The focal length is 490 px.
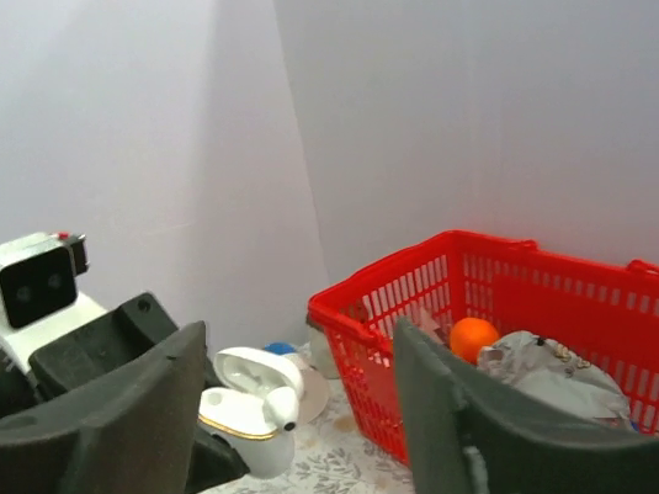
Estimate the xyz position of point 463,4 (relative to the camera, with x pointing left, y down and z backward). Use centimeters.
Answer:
(-18.3, -33.2, -68.7)

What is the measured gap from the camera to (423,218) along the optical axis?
0.87 m

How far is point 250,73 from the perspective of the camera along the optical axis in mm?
903

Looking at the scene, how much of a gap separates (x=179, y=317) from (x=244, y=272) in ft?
0.51

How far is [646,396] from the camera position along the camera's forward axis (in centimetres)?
63.6

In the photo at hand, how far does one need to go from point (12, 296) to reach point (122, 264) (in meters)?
0.58

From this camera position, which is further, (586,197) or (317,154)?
(317,154)

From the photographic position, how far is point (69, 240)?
26.7cm

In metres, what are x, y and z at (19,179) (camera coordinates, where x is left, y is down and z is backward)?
(0.445, -0.097, -0.671)

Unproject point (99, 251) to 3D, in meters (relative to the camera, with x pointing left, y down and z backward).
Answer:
(0.372, 0.008, -0.760)

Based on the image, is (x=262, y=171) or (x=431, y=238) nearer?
(x=431, y=238)

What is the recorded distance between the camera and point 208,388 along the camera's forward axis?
0.24 meters

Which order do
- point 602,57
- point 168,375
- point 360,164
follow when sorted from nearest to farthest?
point 168,375, point 602,57, point 360,164

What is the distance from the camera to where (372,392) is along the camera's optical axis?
0.64 metres

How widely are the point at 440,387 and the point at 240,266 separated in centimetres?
87.3

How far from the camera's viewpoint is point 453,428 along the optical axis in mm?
91

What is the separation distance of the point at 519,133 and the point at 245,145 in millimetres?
479

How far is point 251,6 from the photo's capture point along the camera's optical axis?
0.89 metres

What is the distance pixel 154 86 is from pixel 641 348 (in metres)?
0.80

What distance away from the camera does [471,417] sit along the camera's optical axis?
3.25 inches

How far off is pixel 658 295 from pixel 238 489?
61.0 centimetres

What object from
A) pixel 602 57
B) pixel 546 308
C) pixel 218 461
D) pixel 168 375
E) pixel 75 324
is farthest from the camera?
pixel 546 308

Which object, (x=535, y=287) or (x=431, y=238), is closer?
(x=535, y=287)
